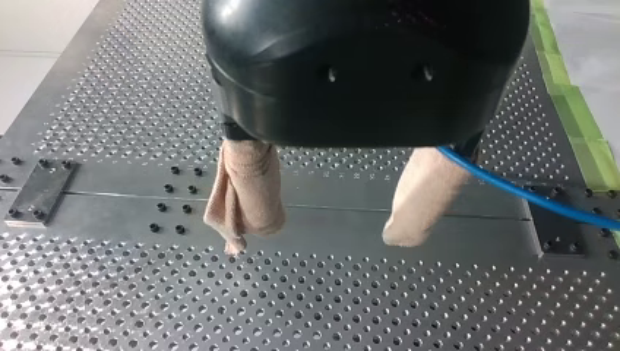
The distance separating the surface at (142, 149) and the surface at (376, 300) is roughly 37 centimetres.
From the camera's viewpoint, the farther of the surface at (376, 300) and the surface at (386, 199) is the surface at (386, 199).
In this photo, of the surface at (46, 326) and the surface at (142, 149), the more distant one is the surface at (142, 149).
The surface at (21, 231) appears at a camera distance of 52 centimetres.
From the camera, the surface at (136, 202) is more distant than the surface at (88, 335) by 10 centimetres.
